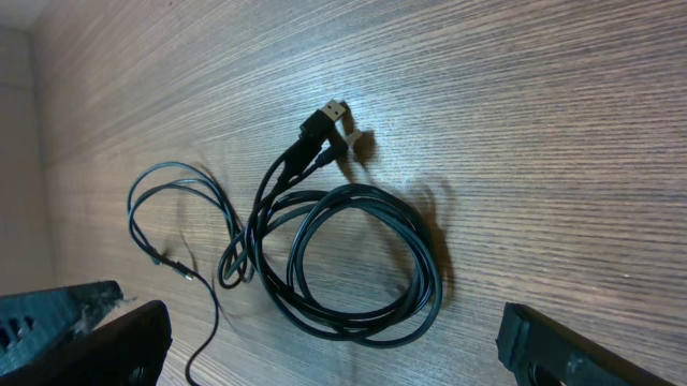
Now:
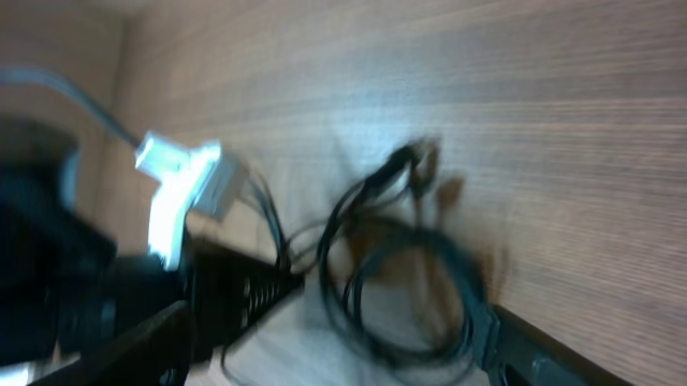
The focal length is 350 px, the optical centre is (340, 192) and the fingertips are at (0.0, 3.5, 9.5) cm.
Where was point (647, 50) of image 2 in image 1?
out of view
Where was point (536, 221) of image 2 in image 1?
[456, 132]
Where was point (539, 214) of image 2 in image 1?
[458, 124]
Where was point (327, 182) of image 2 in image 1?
[259, 149]
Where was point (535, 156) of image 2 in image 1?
[443, 64]
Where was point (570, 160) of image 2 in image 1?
[476, 59]
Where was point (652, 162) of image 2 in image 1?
[552, 39]
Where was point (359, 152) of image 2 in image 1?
[280, 108]
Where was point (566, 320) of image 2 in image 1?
[501, 224]
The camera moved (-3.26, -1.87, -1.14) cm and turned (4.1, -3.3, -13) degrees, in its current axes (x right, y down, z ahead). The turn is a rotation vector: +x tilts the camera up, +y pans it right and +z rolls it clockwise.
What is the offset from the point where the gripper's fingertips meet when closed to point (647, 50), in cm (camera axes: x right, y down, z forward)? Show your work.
Match in image 1: out of view, so can't triangulate
Depth ≈ 16.6 cm
Right of the camera ≈ 14.8 cm
Down from the camera ≈ -6.8 cm
Offset = (right, down, depth) − fingertips = (14.8, -6.8, 16.6) − (0.0, 3.5, 9.5) = (14.8, -10.3, 7.1) cm
Between the fingers? no
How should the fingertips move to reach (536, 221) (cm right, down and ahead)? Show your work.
Match in image 1: (456, 132)
Lens distortion: small
Without the rotation = (456, 132) rotated by (-4.1, 3.3, 13) degrees = (486, 186)
Shift in x = 486 − 536 = -50 px
Pixels from centre = 486 − 340 = 146 px
Depth = (focal length × move right − pixels from centre × move ahead) ÷ shift = (350 × (-3.26) − 146 × (-1.14)) ÷ (-50) = (-1141 − (-166.44)) ÷ (-50) = -974.56 ÷ (-50) = 19.5 cm
Right of the camera = (x − centre x) × depth ÷ focal length = (536 − 340) × 19.5 ÷ 350 = 10.9 cm
Down from the camera = (y − centre y) × depth ÷ focal length = (221 − 192) × 19.5 ÷ 350 = 1.6 cm
Offset = (right, down, depth) − fingertips = (10.9, 1.6, 19.5) − (0.0, 3.5, 9.5) = (10.9, -1.9, 10.0) cm
Between the fingers? no
